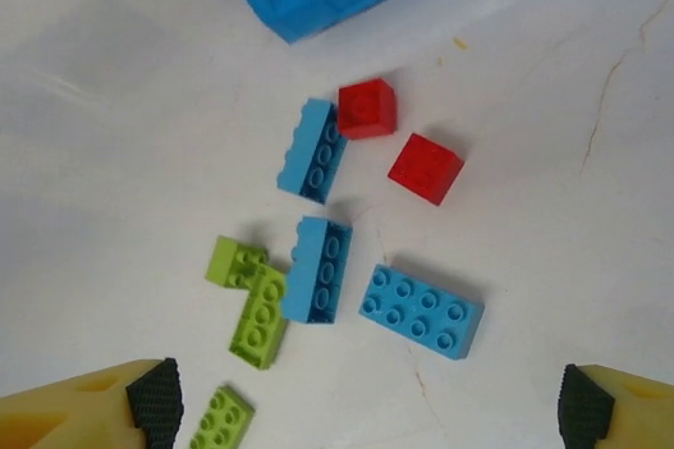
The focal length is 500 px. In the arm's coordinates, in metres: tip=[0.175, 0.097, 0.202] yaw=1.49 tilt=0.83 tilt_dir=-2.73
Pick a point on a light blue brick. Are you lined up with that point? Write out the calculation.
Light blue brick: pixel (418, 310)
Where the gripper would land if it went straight down: (537, 351)
Offset right in the picture ≈ -0.058 m
Offset up in the picture ≈ 0.021 m
Picture right, in the arm's axes = (cos(yaw), sin(yaw)) = (cos(1.49), sin(1.49)) = (0.081, 0.997)
Picture up, in the arm's axes = (-sin(yaw), cos(yaw)) = (-0.997, 0.081)
Move = offset right × picture right + offset up × picture up = -0.058 × (0.081, 0.997) + 0.021 × (-0.997, 0.081) = (-0.026, -0.056) m
Target = tip + move = (0.175, 0.097) + (-0.026, -0.056) = (0.149, 0.041) m
Length of the move = √((-0.026)² + (-0.056)²) = 0.062 m
Lined up (within 0.02 m)? 0.062 ≥ 0.02, so no
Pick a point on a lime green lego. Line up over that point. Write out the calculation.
Lime green lego: pixel (228, 417)
Where the gripper would land if it went straight down: (537, 351)
Offset right in the picture ≈ -0.199 m
Offset up in the picture ≈ -0.047 m
Picture right, in the arm's axes = (cos(yaw), sin(yaw)) = (cos(1.49), sin(1.49)) = (0.081, 0.997)
Picture up, in the arm's axes = (-sin(yaw), cos(yaw)) = (-0.997, 0.081)
Move = offset right × picture right + offset up × picture up = -0.199 × (0.081, 0.997) + (-0.047) × (-0.997, 0.081) = (0.031, -0.202) m
Target = tip + move = (0.175, 0.097) + (0.031, -0.202) = (0.206, -0.105) m
Length of the move = √(0.031² + (-0.202)²) = 0.204 m
Lined up before moving (within 0.02 m)? 0.204 ≥ 0.02, so no
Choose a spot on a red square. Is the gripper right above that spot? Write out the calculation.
Red square: pixel (426, 168)
Where the gripper would land if it went straight down: (537, 351)
Offset right in the picture ≈ -0.051 m
Offset up in the picture ≈ 0.101 m
Picture right, in the arm's axes = (cos(yaw), sin(yaw)) = (cos(1.49), sin(1.49)) = (0.081, 0.997)
Picture up, in the arm's axes = (-sin(yaw), cos(yaw)) = (-0.997, 0.081)
Move = offset right × picture right + offset up × picture up = -0.051 × (0.081, 0.997) + 0.101 × (-0.997, 0.081) = (-0.105, -0.043) m
Target = tip + move = (0.175, 0.097) + (-0.105, -0.043) = (0.070, 0.054) m
Length of the move = √((-0.105)² + (-0.043)²) = 0.113 m
Lined up (within 0.02 m)? 0.113 ≥ 0.02, so no
